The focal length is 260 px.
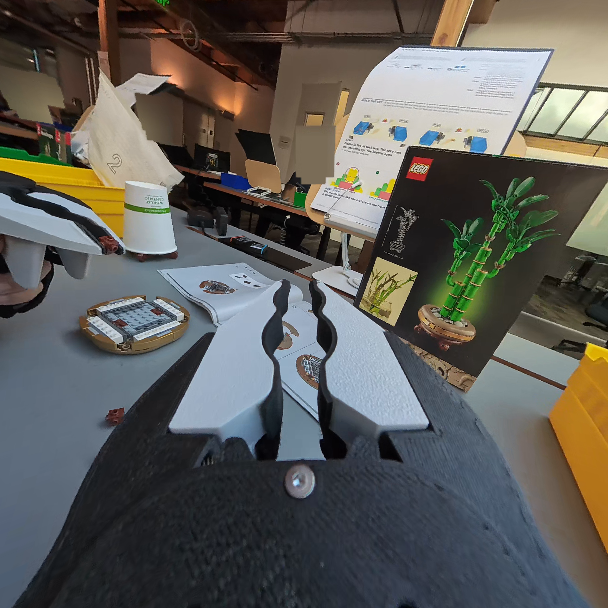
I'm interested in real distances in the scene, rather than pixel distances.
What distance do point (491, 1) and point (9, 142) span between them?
14.089 ft

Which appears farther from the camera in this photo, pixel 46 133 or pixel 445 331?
pixel 46 133

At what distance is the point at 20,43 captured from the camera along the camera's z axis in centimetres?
465.5

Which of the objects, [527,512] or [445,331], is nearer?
[527,512]

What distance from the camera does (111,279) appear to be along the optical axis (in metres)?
0.383

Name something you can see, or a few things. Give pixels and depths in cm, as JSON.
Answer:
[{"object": "upturned paper cup", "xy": [149, 218], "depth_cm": 44.0}, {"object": "booklet", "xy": [230, 289], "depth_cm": 43.3}]

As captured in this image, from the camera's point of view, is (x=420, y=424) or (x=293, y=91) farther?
(x=293, y=91)

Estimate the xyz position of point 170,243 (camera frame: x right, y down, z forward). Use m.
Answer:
(-0.252, -0.114, 0.481)

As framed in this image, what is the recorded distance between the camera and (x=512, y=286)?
0.279 metres

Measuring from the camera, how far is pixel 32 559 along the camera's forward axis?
128 millimetres

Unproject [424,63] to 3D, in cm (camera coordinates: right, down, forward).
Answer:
(23.5, -46.6, 49.5)

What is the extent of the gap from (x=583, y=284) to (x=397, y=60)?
183.07 inches

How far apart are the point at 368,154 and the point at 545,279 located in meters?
5.523

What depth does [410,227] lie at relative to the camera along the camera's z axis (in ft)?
1.102

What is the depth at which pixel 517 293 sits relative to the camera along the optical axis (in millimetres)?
277

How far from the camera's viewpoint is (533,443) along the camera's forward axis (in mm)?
275

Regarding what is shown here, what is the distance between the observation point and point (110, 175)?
573mm

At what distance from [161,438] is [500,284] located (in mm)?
342
